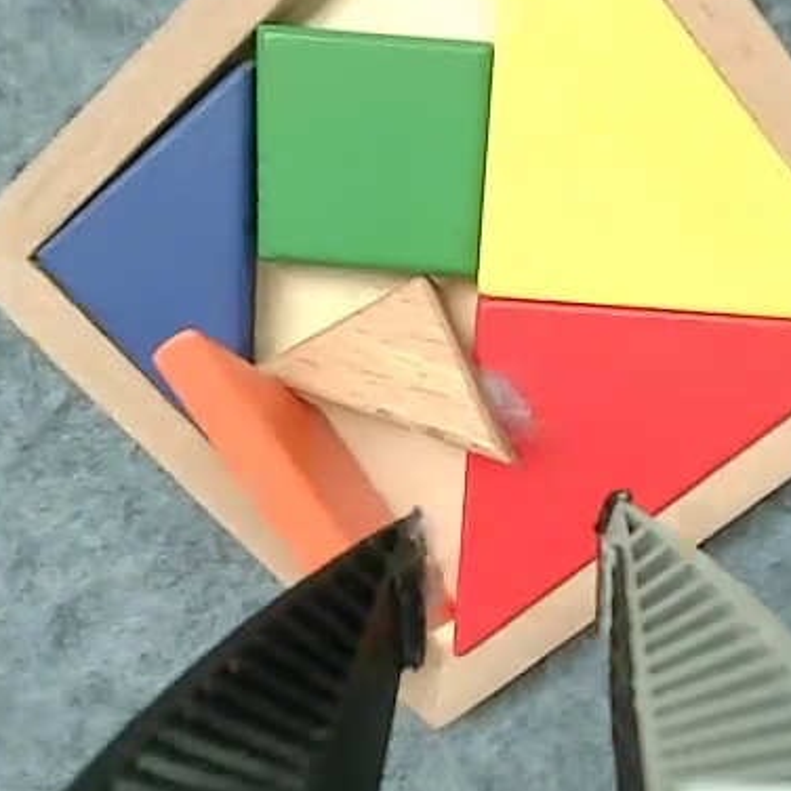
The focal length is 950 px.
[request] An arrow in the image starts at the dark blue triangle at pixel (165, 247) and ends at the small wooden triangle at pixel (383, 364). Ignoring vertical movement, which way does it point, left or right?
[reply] right
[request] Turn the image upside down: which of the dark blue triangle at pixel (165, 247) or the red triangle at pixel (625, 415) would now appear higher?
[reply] the red triangle
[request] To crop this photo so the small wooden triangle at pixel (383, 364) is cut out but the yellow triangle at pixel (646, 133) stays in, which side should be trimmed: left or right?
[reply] left
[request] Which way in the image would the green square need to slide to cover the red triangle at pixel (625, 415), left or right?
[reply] right
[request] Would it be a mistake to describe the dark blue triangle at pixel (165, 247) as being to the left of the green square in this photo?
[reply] no
